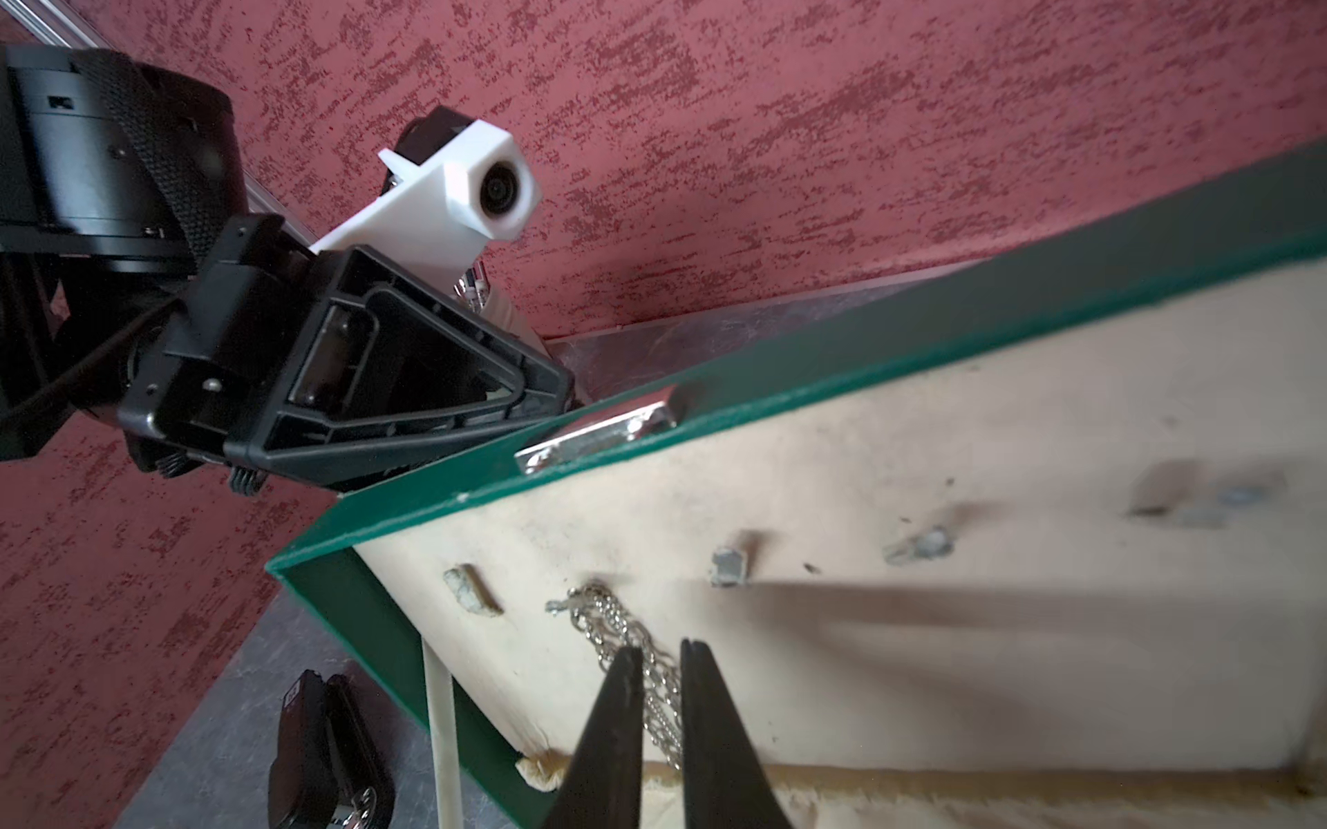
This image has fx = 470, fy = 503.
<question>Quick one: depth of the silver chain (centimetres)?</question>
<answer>11.9</answer>
